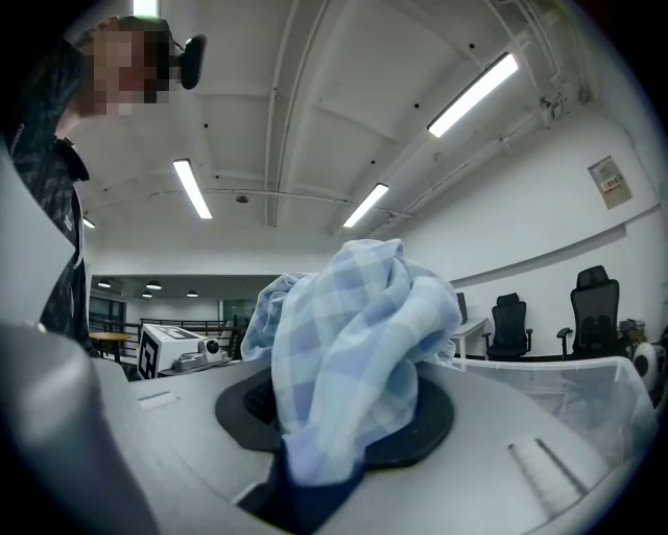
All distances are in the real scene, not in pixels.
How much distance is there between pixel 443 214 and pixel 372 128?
1974 mm

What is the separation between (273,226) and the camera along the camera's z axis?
3.603m

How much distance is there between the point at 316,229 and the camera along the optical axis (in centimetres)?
410.4

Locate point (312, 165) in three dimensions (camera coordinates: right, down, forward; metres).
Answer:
(-0.349, -1.694, 2.255)

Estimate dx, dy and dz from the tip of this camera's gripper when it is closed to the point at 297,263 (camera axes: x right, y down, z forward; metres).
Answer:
(-0.859, -0.213, 3.593)

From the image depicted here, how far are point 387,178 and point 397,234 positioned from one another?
175.5 centimetres

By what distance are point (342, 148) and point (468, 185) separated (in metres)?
2.158

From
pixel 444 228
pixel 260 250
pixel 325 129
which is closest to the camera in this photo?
pixel 325 129

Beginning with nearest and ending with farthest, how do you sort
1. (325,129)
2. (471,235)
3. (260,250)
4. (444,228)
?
(325,129), (471,235), (444,228), (260,250)

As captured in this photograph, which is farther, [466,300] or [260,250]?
[260,250]

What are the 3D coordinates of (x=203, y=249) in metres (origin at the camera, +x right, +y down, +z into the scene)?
(-2.904, -0.473, 2.879)

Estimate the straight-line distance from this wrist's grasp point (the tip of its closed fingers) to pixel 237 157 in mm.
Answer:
2943

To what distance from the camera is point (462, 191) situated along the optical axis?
209.1 cm

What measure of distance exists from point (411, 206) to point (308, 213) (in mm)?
2253

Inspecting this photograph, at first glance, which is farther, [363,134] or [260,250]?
[260,250]

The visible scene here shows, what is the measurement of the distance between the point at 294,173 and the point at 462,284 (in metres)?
3.448

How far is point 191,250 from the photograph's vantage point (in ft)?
9.053

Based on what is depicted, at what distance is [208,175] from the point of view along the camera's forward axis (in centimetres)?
202.5

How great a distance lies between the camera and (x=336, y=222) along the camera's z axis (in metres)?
3.878

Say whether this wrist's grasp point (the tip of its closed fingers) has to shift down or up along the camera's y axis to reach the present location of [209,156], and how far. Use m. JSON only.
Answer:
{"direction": "up", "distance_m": 1.819}

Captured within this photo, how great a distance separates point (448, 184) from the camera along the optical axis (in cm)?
220.5

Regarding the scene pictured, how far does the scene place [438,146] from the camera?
1708 millimetres

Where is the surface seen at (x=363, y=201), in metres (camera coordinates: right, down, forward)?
(0.462, -1.086, 2.320)

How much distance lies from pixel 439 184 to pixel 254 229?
389.3cm

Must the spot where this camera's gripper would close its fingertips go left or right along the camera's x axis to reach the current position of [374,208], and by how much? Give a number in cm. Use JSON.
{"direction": "right", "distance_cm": 75.8}

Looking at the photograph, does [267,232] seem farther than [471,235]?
Yes

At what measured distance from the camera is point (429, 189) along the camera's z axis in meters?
2.296
